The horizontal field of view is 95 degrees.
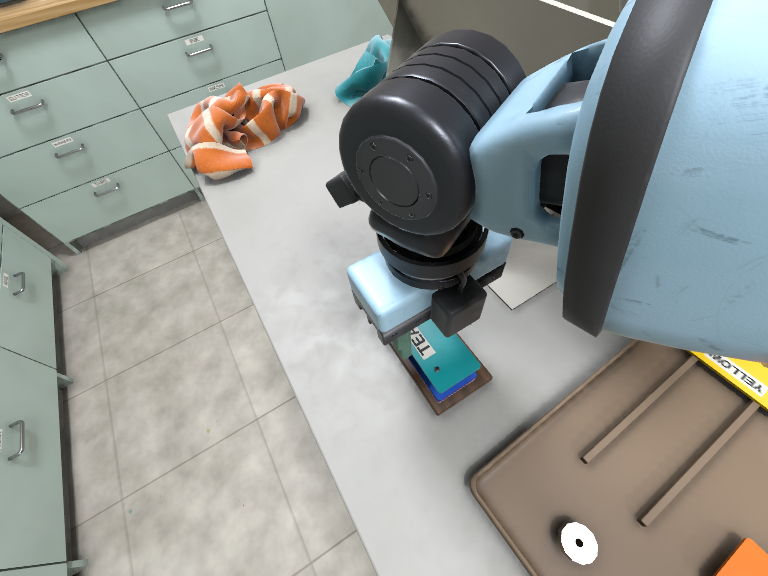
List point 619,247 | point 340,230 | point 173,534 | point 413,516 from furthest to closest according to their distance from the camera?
point 173,534, point 340,230, point 413,516, point 619,247

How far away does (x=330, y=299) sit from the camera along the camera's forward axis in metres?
0.44

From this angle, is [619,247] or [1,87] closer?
[619,247]

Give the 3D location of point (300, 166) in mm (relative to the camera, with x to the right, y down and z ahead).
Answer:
(-141, -205, 590)

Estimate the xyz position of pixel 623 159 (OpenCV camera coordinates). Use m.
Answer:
(0.052, -0.028, 0.075)

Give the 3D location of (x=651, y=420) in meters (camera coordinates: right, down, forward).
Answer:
(0.252, 0.125, 0.328)

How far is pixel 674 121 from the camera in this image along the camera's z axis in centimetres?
6.9

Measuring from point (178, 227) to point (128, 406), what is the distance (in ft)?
2.96

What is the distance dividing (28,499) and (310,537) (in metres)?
0.77

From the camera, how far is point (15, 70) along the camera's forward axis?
118.1 centimetres

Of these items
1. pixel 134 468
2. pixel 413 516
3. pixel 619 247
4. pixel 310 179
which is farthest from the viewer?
pixel 134 468

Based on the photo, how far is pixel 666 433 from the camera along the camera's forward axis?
322 mm

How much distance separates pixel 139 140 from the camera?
1510 mm

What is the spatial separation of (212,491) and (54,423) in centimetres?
57.8

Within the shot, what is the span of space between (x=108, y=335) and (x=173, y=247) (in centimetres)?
48.3

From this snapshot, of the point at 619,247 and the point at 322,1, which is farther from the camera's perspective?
the point at 322,1

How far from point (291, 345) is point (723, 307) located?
379 mm

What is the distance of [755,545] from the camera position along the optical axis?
266 millimetres

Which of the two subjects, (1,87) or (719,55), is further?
(1,87)

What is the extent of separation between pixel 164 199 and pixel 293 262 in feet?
5.40

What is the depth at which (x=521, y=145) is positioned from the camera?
0.372 feet

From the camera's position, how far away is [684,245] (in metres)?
0.08

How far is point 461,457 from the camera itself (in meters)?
0.33
